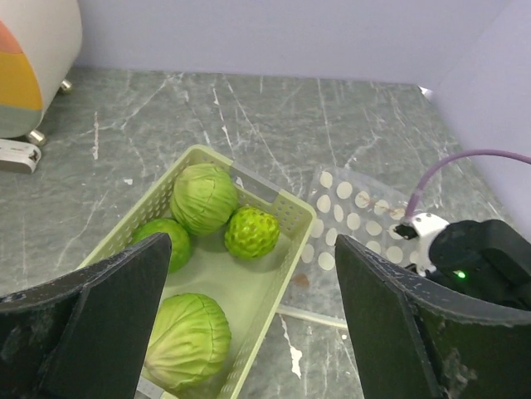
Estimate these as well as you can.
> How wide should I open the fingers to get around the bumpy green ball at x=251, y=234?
6.8 cm wide.
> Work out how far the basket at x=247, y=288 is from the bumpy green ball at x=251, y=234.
About 8.5 cm, straight-line.
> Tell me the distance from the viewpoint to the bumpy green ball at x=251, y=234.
That's 43.3 cm.
